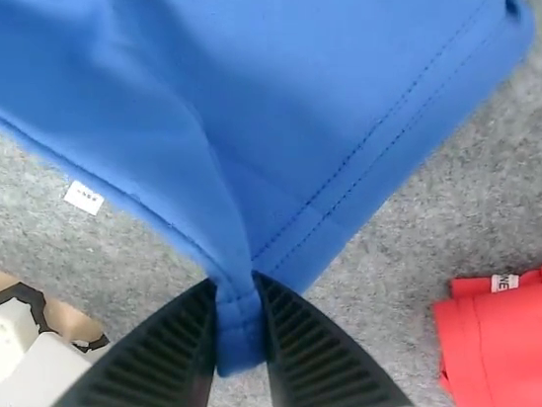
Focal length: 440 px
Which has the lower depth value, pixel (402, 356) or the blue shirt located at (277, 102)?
The blue shirt located at (277, 102).
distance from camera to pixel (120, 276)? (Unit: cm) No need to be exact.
~22cm.
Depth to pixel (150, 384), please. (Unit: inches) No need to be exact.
~3in.
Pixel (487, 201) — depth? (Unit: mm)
~180mm.
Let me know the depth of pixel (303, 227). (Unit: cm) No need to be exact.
~16cm.
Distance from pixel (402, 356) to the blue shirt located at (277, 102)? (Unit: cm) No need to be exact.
~15cm.
